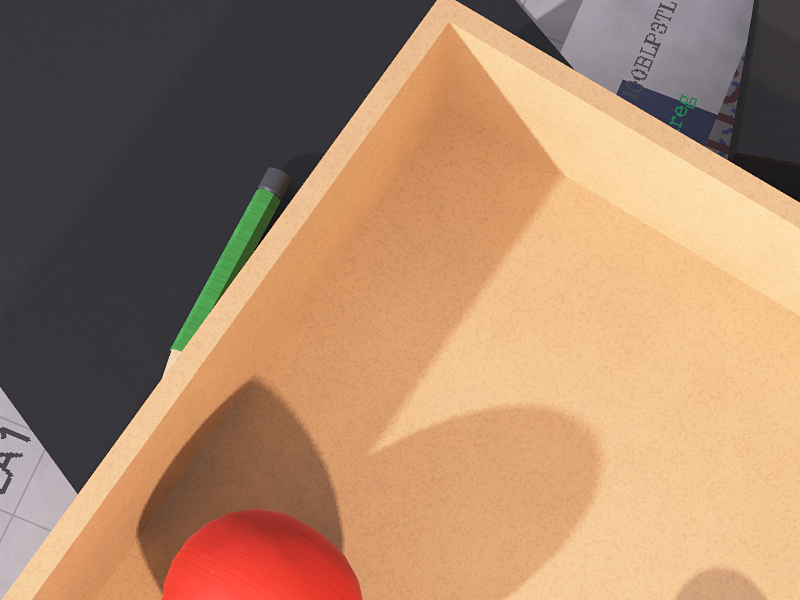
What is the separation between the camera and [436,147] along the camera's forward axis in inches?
34.70

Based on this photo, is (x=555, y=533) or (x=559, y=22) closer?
(x=555, y=533)

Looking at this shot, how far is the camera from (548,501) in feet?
2.74

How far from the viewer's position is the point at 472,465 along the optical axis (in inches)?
33.05

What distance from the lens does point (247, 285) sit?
0.79 meters

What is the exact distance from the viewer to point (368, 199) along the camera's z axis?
0.86 metres

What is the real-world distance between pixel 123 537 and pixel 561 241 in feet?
0.65

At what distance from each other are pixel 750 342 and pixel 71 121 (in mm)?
273

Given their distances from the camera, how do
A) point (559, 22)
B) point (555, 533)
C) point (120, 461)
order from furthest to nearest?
point (559, 22) > point (555, 533) > point (120, 461)

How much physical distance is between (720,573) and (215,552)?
187 millimetres

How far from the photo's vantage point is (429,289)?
86.2 centimetres

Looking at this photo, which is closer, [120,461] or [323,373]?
[120,461]

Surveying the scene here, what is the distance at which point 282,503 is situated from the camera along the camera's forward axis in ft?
2.74

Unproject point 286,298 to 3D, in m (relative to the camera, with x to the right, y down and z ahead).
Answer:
(-0.041, -0.001, 0.831)

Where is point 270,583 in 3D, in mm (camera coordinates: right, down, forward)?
(-43, 93, 756)

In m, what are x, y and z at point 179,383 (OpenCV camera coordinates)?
(-0.074, 0.028, 0.776)

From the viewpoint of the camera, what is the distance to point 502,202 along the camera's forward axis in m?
0.87

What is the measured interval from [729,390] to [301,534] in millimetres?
178

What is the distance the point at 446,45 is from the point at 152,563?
0.21m

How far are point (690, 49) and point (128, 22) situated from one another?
0.724 ft

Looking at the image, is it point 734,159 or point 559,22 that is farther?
point 559,22

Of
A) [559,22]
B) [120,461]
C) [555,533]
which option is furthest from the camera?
[559,22]

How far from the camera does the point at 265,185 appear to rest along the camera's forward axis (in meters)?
0.87
